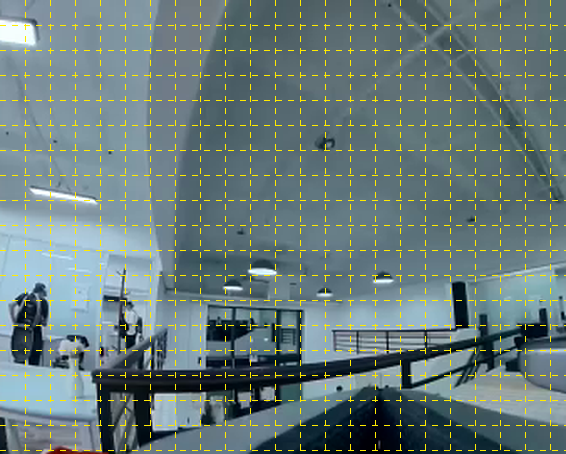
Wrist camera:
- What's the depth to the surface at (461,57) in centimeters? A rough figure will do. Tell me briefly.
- Close to 167 cm.
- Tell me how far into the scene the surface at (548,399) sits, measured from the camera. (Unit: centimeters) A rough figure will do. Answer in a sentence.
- It's 59 cm away.
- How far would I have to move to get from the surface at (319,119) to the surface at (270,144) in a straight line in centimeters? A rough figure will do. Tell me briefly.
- Close to 77 cm.
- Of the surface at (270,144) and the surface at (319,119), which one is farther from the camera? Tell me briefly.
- The surface at (270,144), by depth.
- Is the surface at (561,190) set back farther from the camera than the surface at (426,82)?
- yes
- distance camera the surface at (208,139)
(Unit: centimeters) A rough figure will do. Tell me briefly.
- Estimated at 346 cm.
